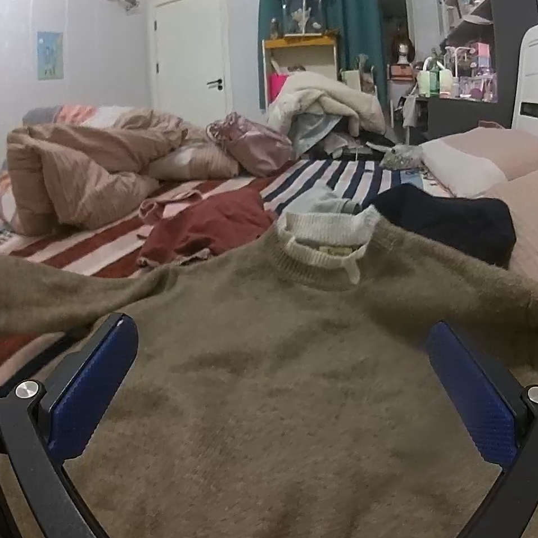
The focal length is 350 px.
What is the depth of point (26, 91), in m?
1.991
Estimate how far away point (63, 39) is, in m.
2.233
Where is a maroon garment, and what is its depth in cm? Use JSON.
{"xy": [208, 224], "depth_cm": 58.7}
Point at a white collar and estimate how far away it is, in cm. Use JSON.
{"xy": [324, 239], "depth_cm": 45.5}
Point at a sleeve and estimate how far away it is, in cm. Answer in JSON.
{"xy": [62, 292], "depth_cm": 39.0}
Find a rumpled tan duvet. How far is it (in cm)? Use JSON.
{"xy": [85, 169], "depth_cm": 75.4}
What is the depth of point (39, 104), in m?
2.143
